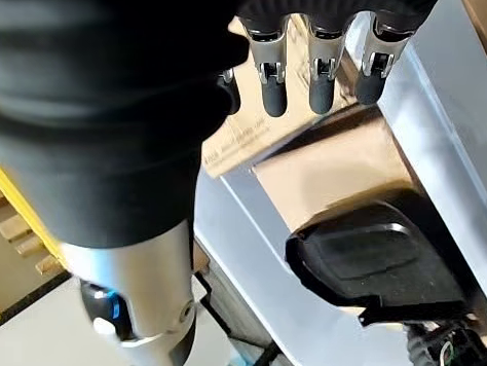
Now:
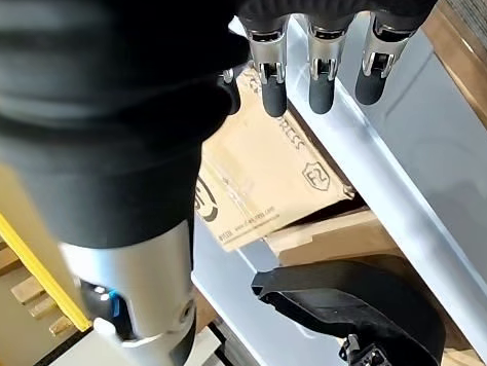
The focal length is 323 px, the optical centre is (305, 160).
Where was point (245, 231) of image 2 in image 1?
[231, 152]
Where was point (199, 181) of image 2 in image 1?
hidden
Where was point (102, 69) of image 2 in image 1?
on the gripper
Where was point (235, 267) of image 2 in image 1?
[220, 196]
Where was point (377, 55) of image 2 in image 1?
on the gripper
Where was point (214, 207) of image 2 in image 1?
hidden
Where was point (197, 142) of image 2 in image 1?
on the gripper
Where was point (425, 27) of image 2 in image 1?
out of view
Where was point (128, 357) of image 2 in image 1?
on the gripper
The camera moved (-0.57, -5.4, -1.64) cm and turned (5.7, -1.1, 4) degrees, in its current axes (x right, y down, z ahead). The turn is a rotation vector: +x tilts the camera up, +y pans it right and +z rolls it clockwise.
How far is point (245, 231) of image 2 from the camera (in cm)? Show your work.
Match in image 1: (231, 152)
Lens distortion: small
With the camera's turn undone = (231, 152) rotated by (-5.7, 1.1, -4) degrees = (238, 189)
Shift in y = 189 − 231 = -42 px
Pixels from centre = 189 − 160 = 29 px
Depth = (focal length × move down − pixels from centre × move ahead) / shift = (323 × (-5.4) − 29 × (-1.64)) / (-42) = (-1744.2 − (-47.56)) / (-42) = -1696.64 / (-42) = 40.4 cm
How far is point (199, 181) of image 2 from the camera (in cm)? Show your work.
Match in image 1: hidden, so can't triangulate
Estimated depth ≈ 39.6 cm
